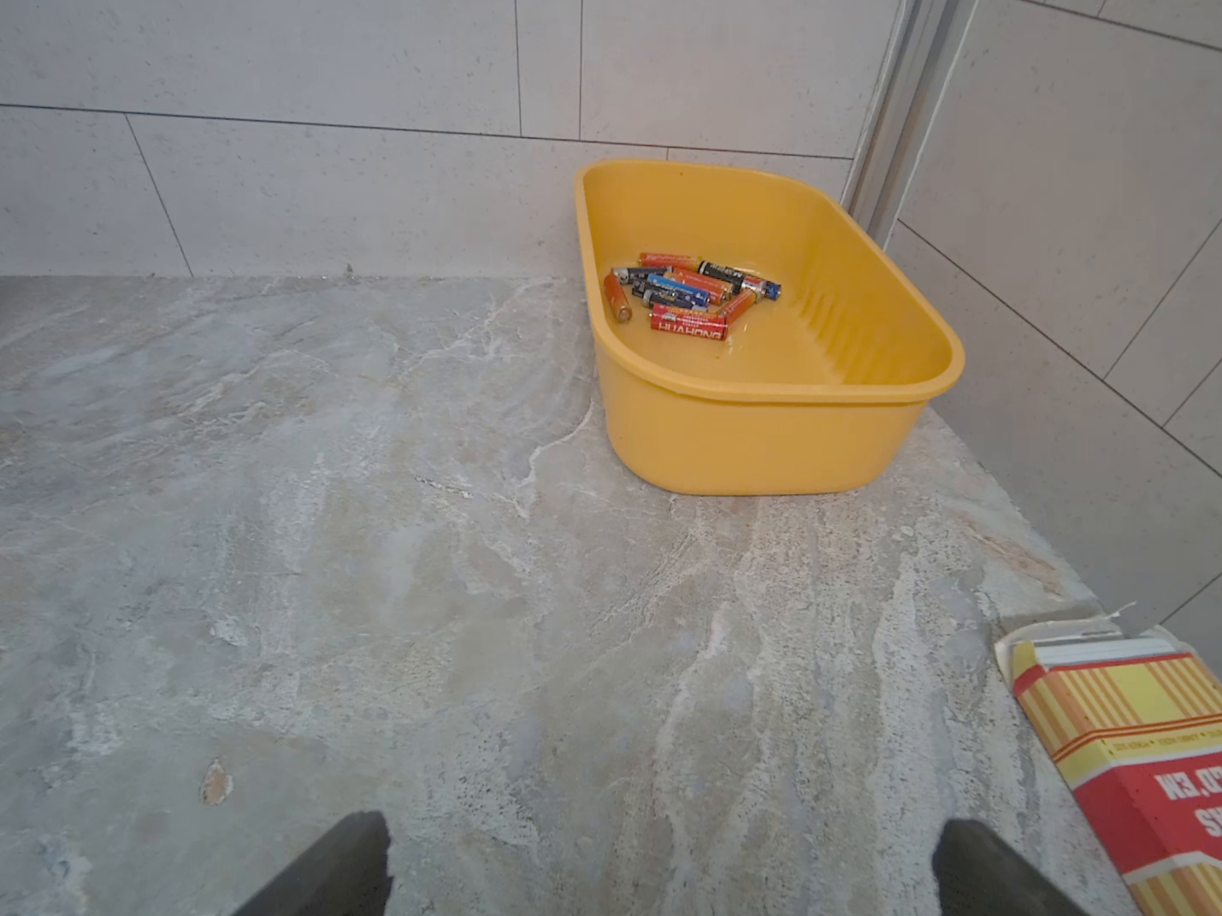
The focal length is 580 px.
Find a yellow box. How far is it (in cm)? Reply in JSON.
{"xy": [783, 409], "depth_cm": 23.5}
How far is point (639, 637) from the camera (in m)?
0.22
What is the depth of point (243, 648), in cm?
20.0
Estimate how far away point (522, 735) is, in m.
0.19
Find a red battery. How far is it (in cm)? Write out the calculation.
Location: (670, 320)
Edges: (649, 316), (727, 328)
Size in the image = √((727 - 649)² + (328 - 316)²) = 79 px
Actual size ≈ 5.1 cm
Distance = focal length · actual size / size in the image = 580 · 5.1 / 79 = 37.4 cm
